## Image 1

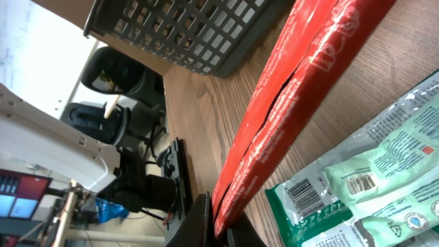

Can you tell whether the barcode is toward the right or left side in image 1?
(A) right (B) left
(A)
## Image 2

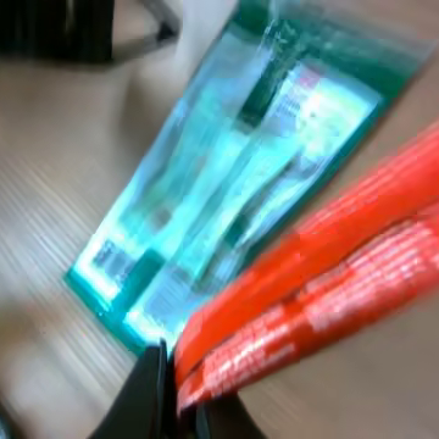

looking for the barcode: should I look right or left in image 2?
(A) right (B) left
(B)
